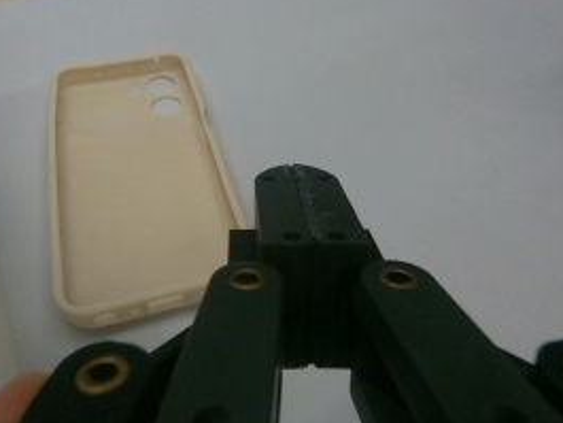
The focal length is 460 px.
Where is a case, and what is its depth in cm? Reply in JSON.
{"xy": [124, 194], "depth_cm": 24.7}
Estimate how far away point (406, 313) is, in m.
0.061
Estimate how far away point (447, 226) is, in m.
0.235
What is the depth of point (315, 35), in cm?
38.4
